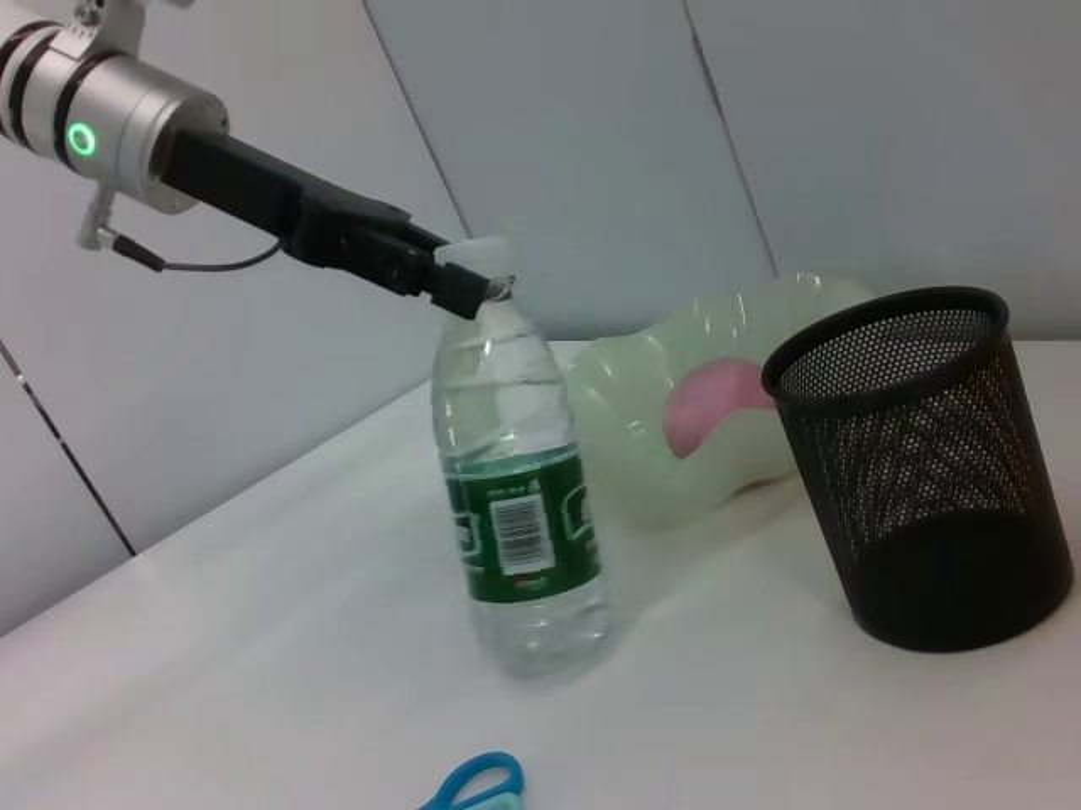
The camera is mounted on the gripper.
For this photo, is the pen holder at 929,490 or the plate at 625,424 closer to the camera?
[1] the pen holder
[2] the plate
[1]
